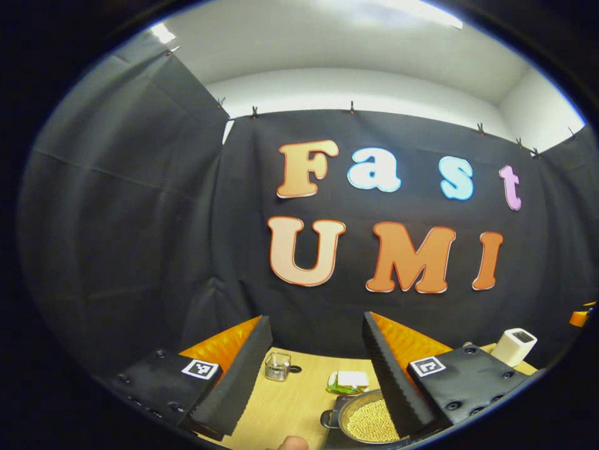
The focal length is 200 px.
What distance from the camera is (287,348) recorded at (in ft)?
2.510

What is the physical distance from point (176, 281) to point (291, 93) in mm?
1243

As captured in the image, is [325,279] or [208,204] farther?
[208,204]

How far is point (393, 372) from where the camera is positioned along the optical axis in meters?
0.059

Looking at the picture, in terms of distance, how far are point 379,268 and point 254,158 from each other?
785mm

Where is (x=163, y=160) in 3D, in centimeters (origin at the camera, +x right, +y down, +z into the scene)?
(-49.1, -26.2, 55.7)

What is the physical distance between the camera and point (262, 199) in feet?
2.800

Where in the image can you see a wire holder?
[277,365]

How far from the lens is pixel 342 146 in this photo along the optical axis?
31.18 inches

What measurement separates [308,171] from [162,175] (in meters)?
0.582

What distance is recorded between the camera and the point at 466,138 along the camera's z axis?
625mm

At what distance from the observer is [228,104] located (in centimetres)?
105.9

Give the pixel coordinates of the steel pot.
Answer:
(370, 419)

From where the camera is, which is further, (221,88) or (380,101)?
(221,88)

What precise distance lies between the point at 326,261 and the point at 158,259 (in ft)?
2.028

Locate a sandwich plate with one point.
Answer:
(350,382)

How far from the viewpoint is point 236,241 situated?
86.7 cm

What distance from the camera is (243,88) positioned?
3.512ft

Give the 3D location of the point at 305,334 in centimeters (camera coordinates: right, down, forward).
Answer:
(1.9, 53.6, 74.3)

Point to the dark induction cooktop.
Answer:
(333, 439)

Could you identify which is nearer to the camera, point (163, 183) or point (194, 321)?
point (163, 183)
